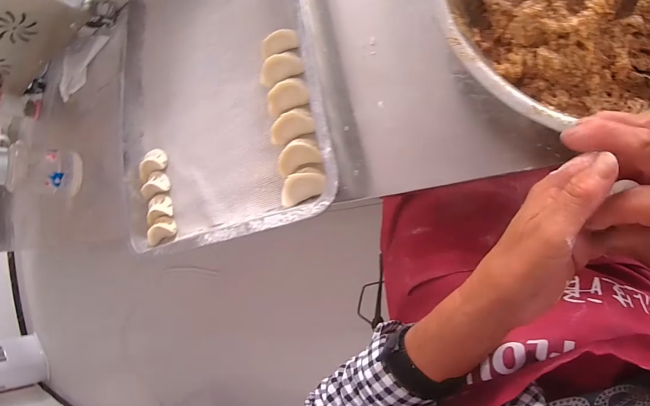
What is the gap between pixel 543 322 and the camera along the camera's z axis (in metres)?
0.241

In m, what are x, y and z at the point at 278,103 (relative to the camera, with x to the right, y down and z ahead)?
(-0.053, -0.108, 0.383)

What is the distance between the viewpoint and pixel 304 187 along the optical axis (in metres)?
0.374

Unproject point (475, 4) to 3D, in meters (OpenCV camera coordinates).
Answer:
(0.143, -0.195, 0.292)

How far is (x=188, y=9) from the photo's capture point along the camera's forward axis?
0.482 metres

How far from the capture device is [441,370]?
20.6 centimetres

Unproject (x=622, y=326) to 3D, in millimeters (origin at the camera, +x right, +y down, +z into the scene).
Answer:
(237, 110, 208)

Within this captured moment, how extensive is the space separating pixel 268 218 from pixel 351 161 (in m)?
0.122

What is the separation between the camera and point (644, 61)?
211 millimetres

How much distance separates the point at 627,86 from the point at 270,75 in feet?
1.222

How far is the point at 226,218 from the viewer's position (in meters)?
0.436

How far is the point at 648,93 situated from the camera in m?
0.216

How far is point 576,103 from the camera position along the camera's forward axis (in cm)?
24.0

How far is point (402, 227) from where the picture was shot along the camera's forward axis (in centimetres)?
41.9
